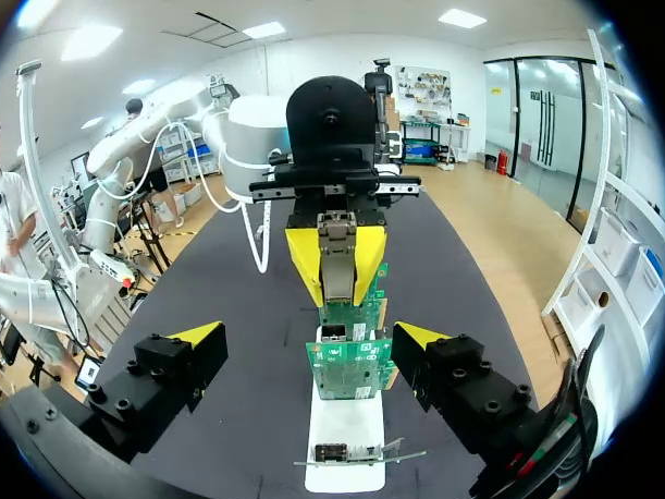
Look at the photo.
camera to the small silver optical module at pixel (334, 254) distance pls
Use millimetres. The small silver optical module at pixel (334, 254) sits about 91 mm away.
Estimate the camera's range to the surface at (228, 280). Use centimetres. Looks like 41.3 cm.
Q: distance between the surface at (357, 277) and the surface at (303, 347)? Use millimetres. The distance is about 220 mm.
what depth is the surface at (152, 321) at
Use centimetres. 31.5 cm from the camera.
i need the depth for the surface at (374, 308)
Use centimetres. 22.5 cm, roughly.
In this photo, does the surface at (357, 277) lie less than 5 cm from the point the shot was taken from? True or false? false
